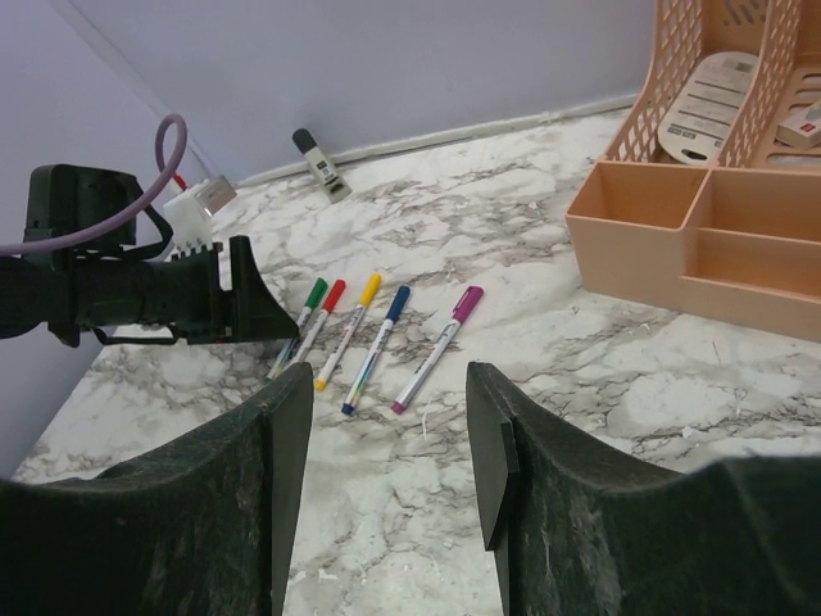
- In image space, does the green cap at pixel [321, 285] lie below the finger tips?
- No
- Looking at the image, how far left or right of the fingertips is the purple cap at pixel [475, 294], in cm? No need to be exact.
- Right 7cm
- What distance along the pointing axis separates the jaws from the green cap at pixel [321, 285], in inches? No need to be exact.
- About 12in
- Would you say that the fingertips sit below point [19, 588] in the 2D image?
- No
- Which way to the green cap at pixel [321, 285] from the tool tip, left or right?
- Left
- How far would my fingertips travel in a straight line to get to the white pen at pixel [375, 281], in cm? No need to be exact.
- About 40cm
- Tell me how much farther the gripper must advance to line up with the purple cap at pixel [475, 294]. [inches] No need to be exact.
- About 9in
